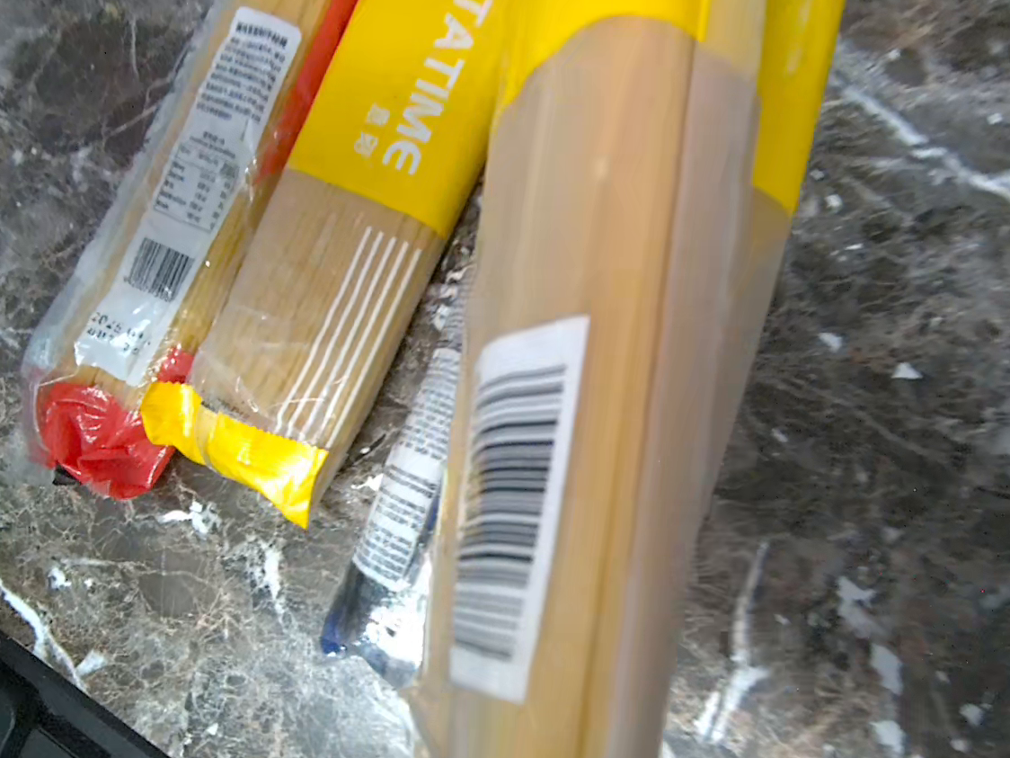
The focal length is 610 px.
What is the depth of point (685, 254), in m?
0.075
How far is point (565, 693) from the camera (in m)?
0.058
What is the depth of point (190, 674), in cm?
25.8
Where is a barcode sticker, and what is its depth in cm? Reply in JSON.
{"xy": [210, 156], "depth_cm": 25.8}
